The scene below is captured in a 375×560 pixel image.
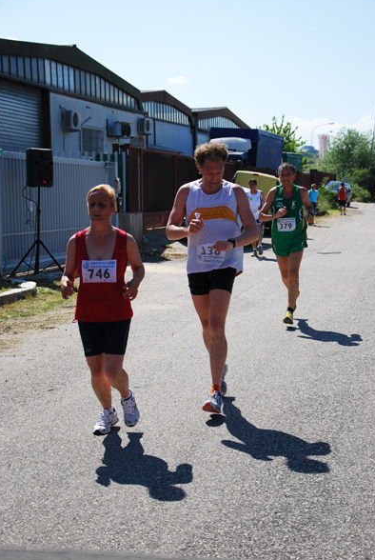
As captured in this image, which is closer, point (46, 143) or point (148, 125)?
point (46, 143)

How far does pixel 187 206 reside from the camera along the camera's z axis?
16.5ft

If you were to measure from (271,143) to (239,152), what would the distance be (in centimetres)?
389

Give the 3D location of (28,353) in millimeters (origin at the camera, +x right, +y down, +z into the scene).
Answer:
(-1717, 794, 7030)

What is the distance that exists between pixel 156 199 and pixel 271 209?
40.2ft

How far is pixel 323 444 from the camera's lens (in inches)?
169

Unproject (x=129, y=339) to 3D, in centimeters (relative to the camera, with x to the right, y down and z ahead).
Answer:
(-67, 70, 763)

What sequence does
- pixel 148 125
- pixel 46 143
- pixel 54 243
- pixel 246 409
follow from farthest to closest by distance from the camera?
pixel 148 125
pixel 46 143
pixel 54 243
pixel 246 409

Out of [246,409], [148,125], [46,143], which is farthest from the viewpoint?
[148,125]

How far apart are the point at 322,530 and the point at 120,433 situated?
180cm

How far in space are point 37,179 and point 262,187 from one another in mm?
10895

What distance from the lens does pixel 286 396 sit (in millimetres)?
5307

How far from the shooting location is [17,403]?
524 cm

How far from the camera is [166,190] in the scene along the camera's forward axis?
69.2 feet

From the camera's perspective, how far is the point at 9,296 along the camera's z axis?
32.6 ft

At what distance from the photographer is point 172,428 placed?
4598mm

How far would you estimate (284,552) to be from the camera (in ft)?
9.73

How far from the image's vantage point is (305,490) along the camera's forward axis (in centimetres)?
360

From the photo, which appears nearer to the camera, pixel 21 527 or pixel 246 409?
pixel 21 527

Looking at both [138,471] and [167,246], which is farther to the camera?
[167,246]

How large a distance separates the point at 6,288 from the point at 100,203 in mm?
6704

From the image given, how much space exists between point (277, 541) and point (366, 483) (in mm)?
867

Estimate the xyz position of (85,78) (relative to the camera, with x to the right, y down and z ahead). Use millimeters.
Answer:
(-4241, -8345, 27053)
